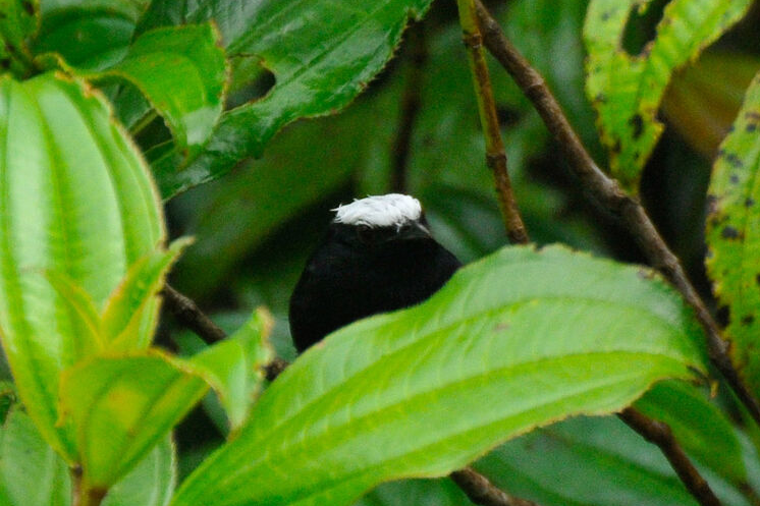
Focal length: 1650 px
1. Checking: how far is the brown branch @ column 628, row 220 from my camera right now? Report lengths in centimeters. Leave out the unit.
23.7
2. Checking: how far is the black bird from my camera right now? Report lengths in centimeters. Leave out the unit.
29.5
